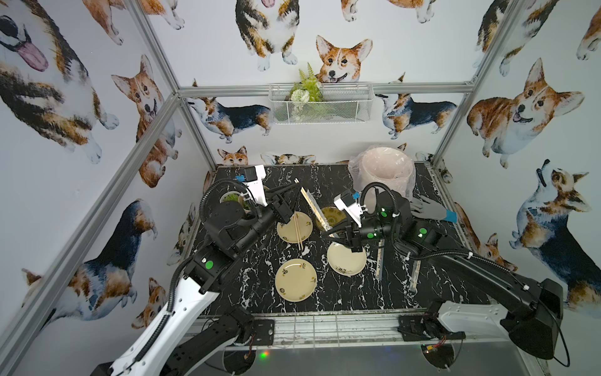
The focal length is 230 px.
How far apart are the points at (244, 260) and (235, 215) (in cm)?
56.0
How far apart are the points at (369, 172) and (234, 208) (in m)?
0.577
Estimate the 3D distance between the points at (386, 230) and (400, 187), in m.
0.306
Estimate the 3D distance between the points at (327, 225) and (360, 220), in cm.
8.6
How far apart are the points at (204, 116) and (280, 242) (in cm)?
65.5
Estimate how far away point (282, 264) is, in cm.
88.4
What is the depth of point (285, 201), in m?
0.535
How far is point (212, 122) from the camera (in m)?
1.077
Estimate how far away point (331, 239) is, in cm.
62.4
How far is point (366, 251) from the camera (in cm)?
93.2
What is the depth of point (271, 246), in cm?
95.5
